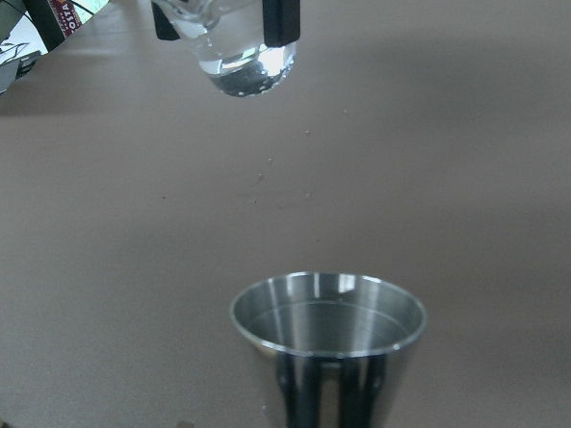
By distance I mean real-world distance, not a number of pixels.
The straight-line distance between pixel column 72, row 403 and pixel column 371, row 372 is 27.1 cm.
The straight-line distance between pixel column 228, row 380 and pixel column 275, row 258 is 10.9 cm.
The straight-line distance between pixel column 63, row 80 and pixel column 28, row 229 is 36.2 cm.
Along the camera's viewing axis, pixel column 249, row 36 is 15.6 cm out.
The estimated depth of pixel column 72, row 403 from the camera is 29.3 cm.
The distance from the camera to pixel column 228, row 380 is 29.2 cm.
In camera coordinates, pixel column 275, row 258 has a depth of 36.7 cm.
